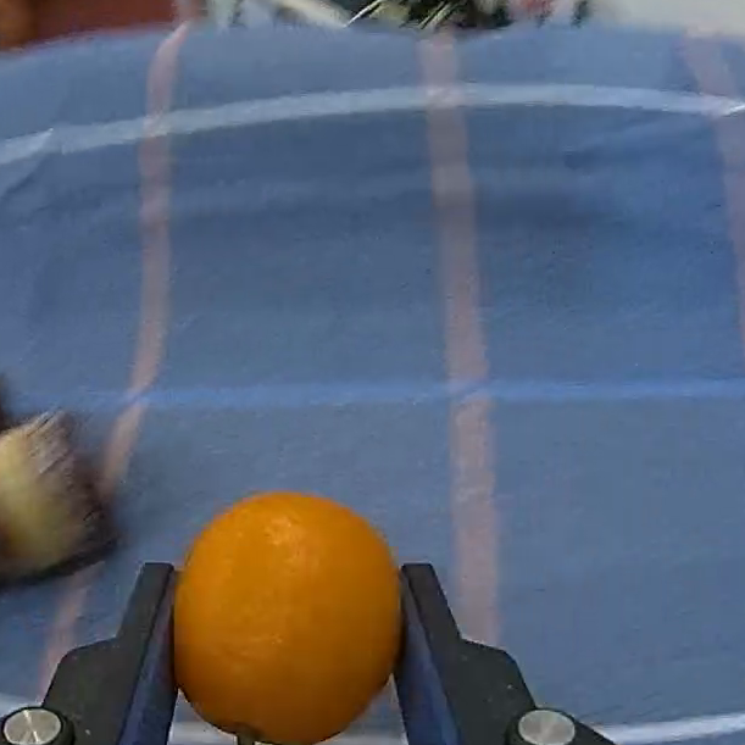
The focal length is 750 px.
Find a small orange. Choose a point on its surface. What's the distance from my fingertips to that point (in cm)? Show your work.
Where the fingertips would meet: at (285, 598), depth ≈ 12.9 cm
Small orange: at (288, 588), depth ≈ 9.9 cm
Forward = object depth − fingertip depth = 9.9 − 12.9 = -3.0 cm
Right of the fingertips ≈ 0.0 cm
Down from the fingertips ≈ -1.0 cm
Straight-line distance = √(forward² + right² + down²) = √((-3.0)² + 0.0² + (-1.0)²) = 3.2 cm
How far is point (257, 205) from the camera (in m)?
0.22
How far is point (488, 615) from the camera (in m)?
0.14
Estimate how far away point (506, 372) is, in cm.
19.2
